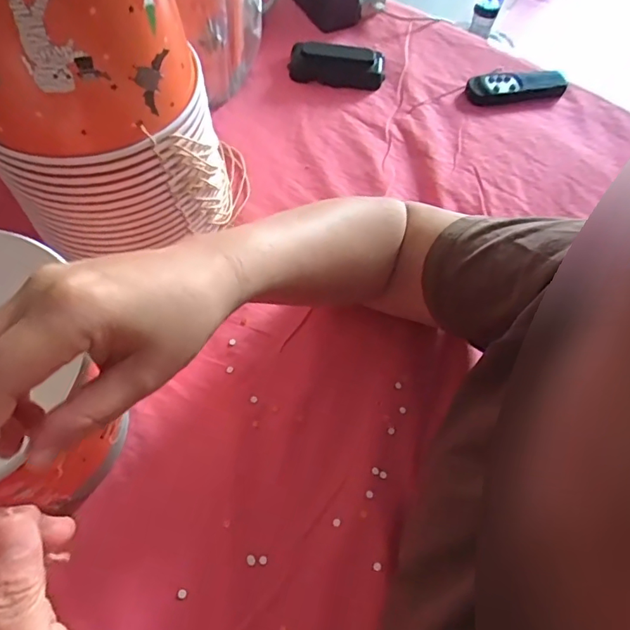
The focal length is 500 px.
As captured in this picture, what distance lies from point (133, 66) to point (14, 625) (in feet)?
0.904

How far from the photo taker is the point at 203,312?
0.223 m

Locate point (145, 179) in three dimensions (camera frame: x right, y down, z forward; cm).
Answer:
(-11.8, -9.4, 34.3)

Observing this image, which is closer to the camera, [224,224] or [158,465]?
[158,465]

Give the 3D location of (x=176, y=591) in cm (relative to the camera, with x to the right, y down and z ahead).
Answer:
(-9.0, 18.1, 32.3)

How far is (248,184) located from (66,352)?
34.1 centimetres

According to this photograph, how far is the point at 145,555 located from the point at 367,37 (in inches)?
24.60

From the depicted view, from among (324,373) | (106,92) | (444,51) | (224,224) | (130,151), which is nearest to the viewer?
(106,92)

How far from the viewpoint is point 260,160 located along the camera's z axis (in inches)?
20.05

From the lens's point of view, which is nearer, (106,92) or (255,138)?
(106,92)

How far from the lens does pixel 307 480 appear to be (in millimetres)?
358

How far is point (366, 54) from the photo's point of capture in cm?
56.8

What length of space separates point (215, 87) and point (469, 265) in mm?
340

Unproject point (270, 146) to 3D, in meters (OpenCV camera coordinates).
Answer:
(-0.047, -0.178, 0.521)

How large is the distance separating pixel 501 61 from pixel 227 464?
0.561 meters

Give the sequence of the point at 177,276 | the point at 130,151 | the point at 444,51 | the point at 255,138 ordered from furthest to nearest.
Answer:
the point at 444,51 > the point at 255,138 > the point at 130,151 > the point at 177,276

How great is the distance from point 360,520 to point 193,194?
10.67 inches

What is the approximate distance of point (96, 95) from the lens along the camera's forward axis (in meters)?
0.285

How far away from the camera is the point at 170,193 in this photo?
0.366 metres

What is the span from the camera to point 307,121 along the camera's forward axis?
21.07 inches

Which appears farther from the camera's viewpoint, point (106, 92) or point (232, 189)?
point (232, 189)

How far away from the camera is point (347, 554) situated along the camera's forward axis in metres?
0.336

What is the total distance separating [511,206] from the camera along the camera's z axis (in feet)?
1.605
